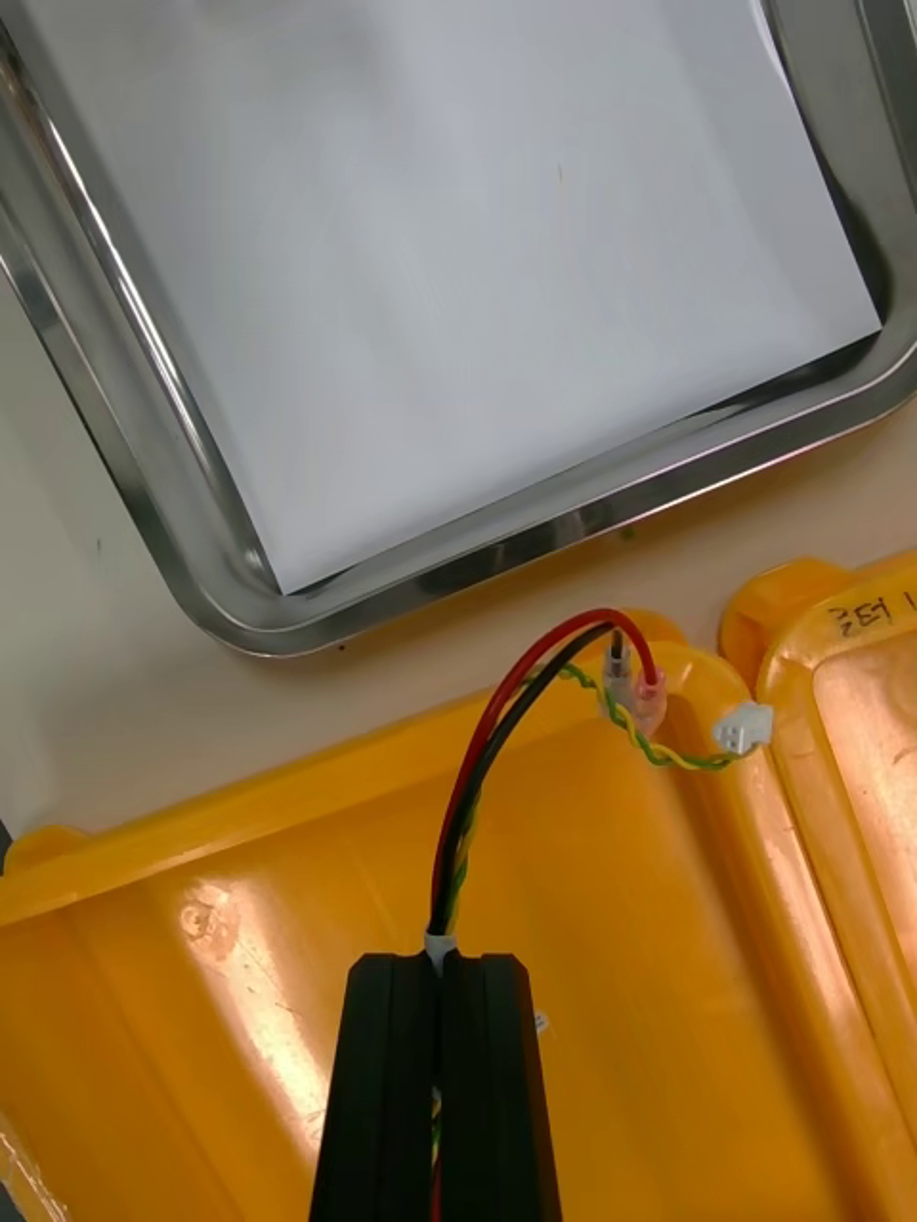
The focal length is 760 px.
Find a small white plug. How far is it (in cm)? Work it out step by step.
Pixel: (746, 728)
Edges: (717, 741), (773, 715)
Apparent span = √((773 - 717)² + (741 - 715)²) = 62 px
Actual span ≈ 1.6 cm
Distance from the camera = focal length · actual span / apparent span = 760 · 1.6 / 62 = 19.6 cm
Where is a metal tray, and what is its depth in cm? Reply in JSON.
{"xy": [71, 256], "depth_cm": 24.3}
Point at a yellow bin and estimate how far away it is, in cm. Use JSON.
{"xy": [696, 1003], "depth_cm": 29.9}
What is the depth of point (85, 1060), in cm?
31.8
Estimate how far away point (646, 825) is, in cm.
28.3
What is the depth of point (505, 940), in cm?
30.0
